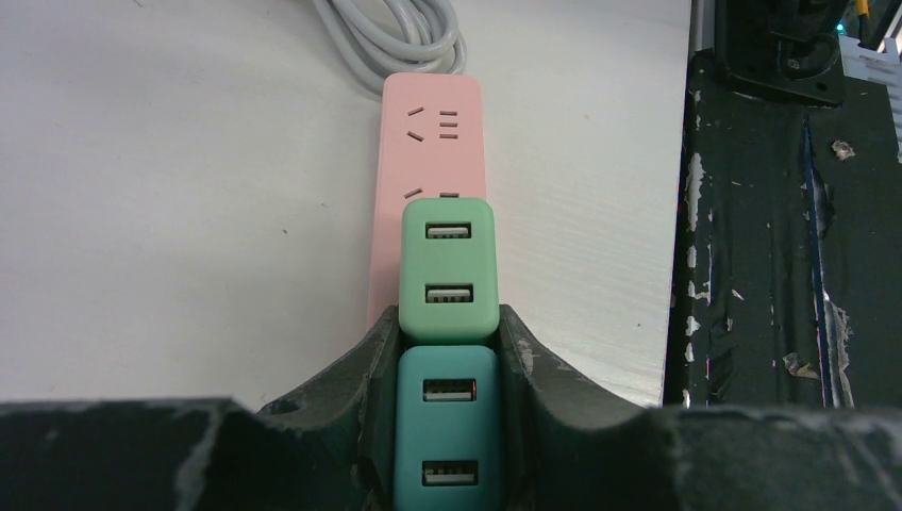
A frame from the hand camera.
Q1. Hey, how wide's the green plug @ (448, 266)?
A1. approx. 2.5 cm

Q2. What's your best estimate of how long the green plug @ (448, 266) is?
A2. approx. 4.0 cm

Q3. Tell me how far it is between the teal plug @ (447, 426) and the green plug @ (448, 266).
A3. approx. 3.9 cm

